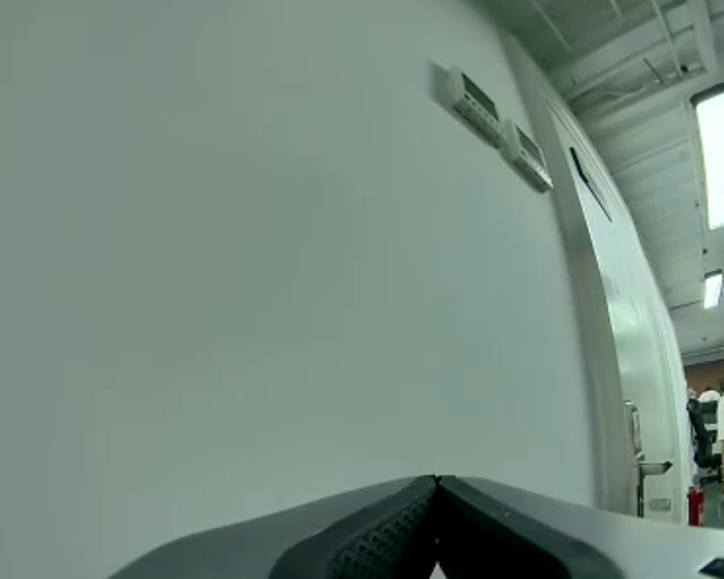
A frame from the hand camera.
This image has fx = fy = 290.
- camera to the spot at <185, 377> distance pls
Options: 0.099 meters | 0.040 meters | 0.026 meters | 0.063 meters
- 0.099 meters
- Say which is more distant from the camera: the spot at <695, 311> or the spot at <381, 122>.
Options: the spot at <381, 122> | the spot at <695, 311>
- the spot at <695, 311>
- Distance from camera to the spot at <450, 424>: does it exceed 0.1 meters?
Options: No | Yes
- Yes
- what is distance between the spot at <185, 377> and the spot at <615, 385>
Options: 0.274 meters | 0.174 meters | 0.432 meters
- 0.432 meters
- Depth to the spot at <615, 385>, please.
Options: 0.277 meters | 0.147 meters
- 0.277 meters
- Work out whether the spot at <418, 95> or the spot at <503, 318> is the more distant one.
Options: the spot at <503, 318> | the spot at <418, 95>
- the spot at <418, 95>
